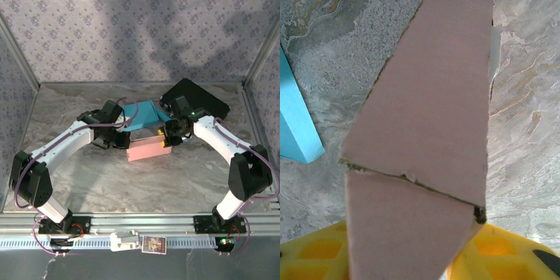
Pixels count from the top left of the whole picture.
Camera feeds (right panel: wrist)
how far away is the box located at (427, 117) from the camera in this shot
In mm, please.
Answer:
67 mm
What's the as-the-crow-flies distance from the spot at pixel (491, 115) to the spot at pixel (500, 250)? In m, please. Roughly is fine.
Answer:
0.14 m
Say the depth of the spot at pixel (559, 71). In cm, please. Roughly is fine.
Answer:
15 cm
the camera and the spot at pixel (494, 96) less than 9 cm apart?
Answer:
No
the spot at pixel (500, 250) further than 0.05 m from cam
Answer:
Yes
